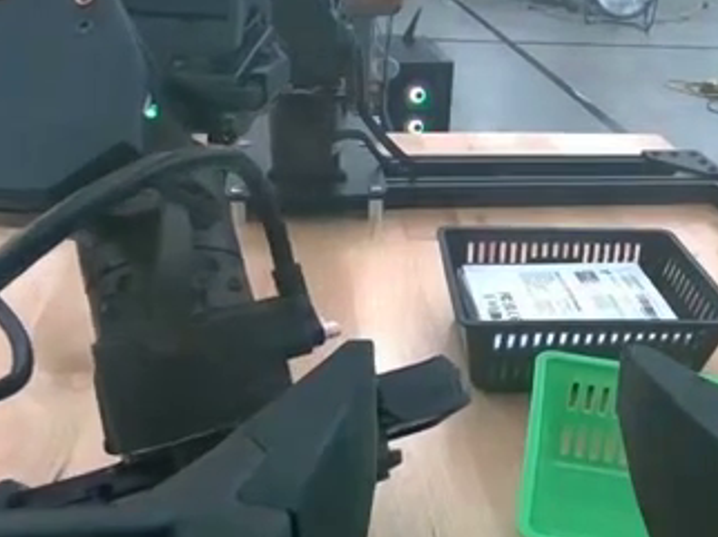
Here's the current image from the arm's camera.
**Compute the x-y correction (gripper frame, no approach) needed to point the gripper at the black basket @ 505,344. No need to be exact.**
To center the black basket @ 505,344 on the tool axis, the gripper moves 1 cm right and 11 cm down.

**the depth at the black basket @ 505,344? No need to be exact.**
The camera is 37 cm from the black basket @ 505,344.

